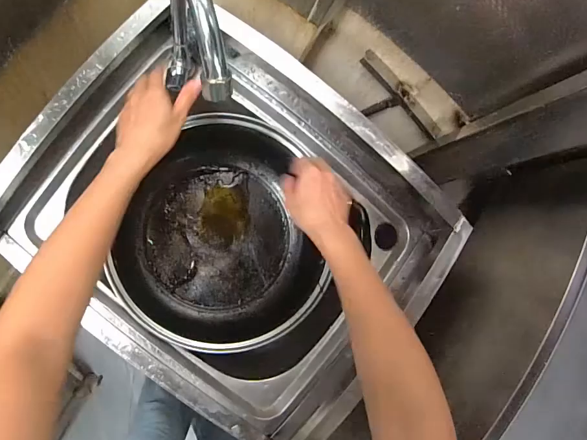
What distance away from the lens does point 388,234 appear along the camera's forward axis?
605mm

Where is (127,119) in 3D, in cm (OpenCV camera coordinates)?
(-17.3, -11.1, 39.0)

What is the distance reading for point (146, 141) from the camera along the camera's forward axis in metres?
0.374

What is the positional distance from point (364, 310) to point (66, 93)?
42.0 cm

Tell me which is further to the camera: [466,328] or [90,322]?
[466,328]

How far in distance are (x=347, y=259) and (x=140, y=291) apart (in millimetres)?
371

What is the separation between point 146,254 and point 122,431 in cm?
80.7

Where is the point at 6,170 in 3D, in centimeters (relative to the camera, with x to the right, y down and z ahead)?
(-33.9, -6.8, 38.5)

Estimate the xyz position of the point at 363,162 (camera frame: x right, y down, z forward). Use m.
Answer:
(0.107, -0.087, 0.591)

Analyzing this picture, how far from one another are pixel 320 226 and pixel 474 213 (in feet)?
1.377

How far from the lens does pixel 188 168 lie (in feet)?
2.150

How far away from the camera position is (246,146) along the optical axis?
65.8 cm

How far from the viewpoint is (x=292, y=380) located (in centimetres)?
56.1

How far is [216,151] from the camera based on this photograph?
25.96 inches

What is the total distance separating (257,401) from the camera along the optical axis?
53.3 centimetres

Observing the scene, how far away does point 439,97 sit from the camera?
0.664 meters

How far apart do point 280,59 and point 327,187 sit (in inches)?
7.18

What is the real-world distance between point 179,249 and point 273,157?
220mm

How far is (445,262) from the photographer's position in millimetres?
532

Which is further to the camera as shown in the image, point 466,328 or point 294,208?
point 466,328
